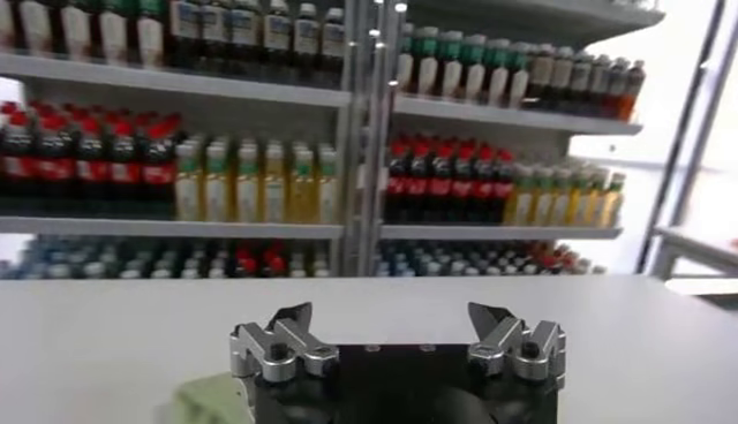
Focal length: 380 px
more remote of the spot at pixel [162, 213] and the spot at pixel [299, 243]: the spot at pixel [299, 243]
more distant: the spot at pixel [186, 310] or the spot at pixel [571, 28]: the spot at pixel [571, 28]
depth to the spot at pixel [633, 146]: 206.2 centimetres
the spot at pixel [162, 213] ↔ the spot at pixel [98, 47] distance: 41.0 centimetres
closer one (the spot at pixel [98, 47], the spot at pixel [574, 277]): the spot at pixel [574, 277]
